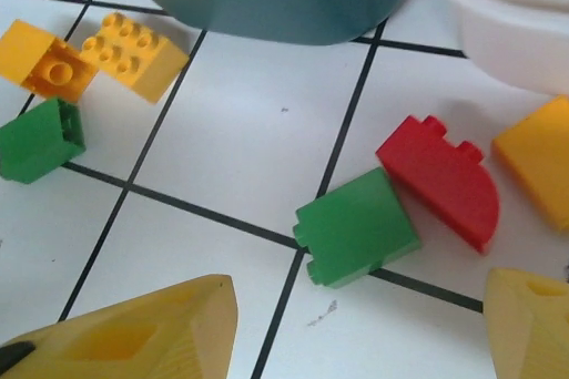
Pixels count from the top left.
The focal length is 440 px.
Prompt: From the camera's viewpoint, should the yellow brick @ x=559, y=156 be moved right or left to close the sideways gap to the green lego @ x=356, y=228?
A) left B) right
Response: A)

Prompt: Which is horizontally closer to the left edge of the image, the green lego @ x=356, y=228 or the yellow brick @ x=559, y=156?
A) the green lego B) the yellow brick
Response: A)

